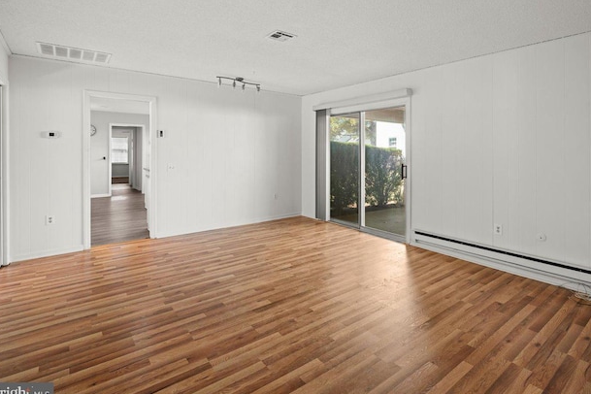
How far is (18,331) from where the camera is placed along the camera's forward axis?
2.60m

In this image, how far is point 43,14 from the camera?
122 inches

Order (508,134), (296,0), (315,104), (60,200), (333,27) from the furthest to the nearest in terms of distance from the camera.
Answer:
(315,104)
(60,200)
(508,134)
(333,27)
(296,0)

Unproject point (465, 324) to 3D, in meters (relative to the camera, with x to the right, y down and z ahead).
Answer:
(1.33, 1.00, 2.69)

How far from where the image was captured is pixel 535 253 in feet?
12.5

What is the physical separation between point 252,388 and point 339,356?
2.01 ft

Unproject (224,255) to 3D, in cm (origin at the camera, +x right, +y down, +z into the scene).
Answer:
(-93, 77, 457)

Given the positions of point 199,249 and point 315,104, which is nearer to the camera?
point 199,249

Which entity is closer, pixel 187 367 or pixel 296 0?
pixel 187 367

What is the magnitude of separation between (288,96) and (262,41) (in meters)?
3.30

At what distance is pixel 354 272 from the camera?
12.9 ft

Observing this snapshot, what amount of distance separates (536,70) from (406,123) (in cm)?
170

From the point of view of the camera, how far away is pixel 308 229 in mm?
6158

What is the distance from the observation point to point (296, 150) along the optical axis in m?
7.25

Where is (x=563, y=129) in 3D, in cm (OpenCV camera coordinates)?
(273, -69, 352)

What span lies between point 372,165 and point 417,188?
1.11 m

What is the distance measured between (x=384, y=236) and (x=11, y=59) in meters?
5.61

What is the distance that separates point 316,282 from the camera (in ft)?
11.8

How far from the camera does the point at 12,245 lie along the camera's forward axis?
170 inches

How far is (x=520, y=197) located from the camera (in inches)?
153

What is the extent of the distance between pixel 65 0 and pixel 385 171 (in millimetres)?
4583

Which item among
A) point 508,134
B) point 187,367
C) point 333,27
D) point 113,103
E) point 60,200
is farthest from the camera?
point 113,103

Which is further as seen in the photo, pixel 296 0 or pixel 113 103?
pixel 113 103
